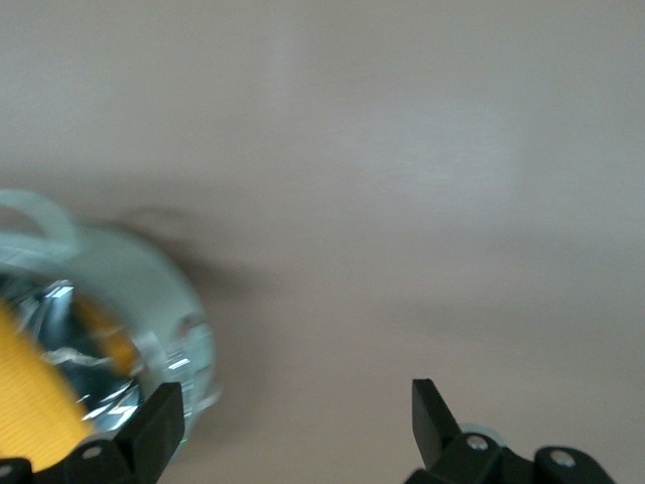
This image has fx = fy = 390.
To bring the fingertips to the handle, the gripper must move 17.7 cm to the left, 4.7 cm up and 11.8 cm forward.
